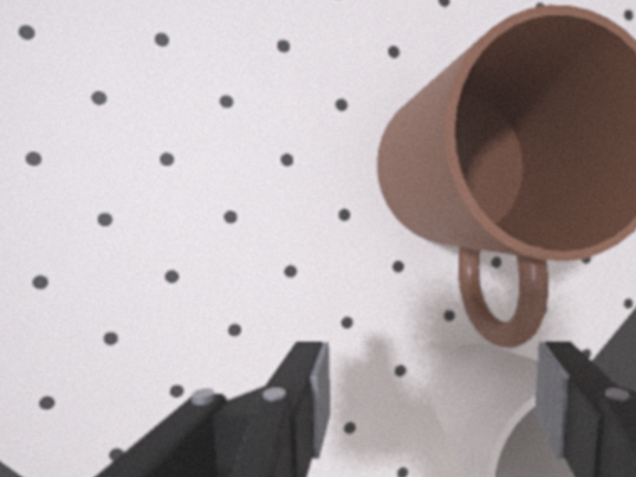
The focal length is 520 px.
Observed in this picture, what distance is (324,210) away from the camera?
0.810ft

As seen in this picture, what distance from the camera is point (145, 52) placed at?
239 millimetres

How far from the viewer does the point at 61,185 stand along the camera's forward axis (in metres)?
0.238

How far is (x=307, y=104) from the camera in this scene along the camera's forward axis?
244 mm

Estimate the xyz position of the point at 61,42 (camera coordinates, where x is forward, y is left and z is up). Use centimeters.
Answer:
(23.6, 10.3, 8.1)

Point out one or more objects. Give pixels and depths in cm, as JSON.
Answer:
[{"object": "mug", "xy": [531, 153], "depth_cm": 23.9}]

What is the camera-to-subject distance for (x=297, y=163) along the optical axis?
245 mm

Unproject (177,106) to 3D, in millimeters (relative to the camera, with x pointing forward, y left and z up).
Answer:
(240, 59, 57)

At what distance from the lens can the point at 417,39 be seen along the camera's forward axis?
247 millimetres

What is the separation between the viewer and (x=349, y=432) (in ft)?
0.826

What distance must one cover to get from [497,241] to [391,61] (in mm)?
130

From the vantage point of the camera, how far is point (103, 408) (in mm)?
243
